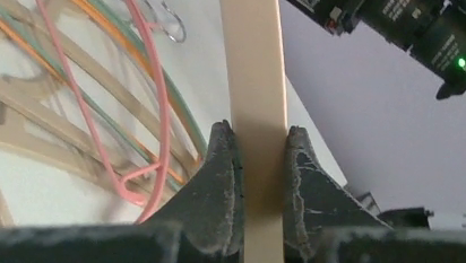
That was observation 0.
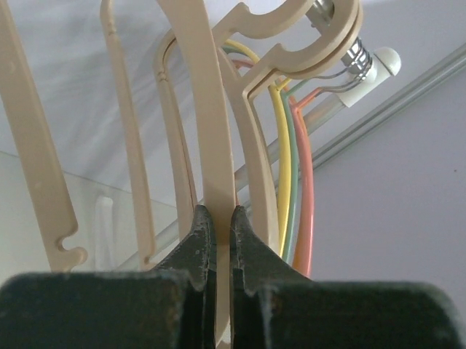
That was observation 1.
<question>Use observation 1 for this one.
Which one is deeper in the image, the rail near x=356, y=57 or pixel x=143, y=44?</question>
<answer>pixel x=143, y=44</answer>
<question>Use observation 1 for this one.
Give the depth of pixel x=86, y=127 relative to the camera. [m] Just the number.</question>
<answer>0.571</answer>
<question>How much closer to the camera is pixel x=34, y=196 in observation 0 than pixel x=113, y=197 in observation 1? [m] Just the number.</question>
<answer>0.313</answer>
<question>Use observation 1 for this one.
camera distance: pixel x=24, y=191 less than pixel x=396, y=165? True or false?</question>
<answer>true</answer>
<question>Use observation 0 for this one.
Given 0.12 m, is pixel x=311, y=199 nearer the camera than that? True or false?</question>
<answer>true</answer>
